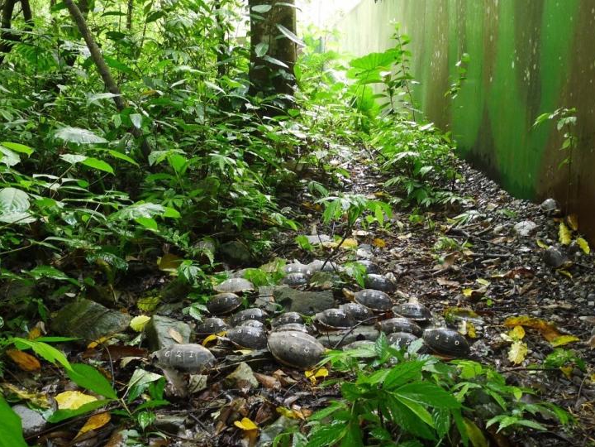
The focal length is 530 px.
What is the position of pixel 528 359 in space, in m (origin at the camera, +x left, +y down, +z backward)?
(-1.10, 0.65, -2.48)

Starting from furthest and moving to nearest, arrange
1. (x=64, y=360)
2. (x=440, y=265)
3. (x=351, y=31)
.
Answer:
(x=351, y=31), (x=440, y=265), (x=64, y=360)

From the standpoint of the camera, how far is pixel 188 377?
2.34 meters

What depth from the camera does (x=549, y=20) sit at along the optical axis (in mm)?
3935

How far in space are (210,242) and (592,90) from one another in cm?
270

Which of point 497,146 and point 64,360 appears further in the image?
point 497,146

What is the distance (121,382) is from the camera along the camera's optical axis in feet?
7.64

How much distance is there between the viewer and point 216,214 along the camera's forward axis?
380cm

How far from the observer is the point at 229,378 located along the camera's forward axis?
232 centimetres

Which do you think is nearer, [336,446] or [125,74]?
[336,446]

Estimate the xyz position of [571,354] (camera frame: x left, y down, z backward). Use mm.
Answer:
(-1272, 608, -2410)

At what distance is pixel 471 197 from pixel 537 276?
1.63 m

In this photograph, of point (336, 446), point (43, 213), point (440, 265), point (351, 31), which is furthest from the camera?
point (351, 31)

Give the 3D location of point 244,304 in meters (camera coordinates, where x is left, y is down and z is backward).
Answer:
(0.29, 0.45, -2.95)

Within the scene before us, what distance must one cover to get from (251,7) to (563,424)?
4.49m

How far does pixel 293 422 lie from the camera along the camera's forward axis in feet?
6.69

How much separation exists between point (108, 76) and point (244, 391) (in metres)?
2.48

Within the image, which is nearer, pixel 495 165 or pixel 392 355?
pixel 392 355

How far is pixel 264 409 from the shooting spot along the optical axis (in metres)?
2.14

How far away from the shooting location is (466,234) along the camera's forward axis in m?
4.13

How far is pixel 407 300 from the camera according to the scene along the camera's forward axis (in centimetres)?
315

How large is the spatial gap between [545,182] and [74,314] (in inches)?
135

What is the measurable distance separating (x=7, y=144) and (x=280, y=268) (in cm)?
192
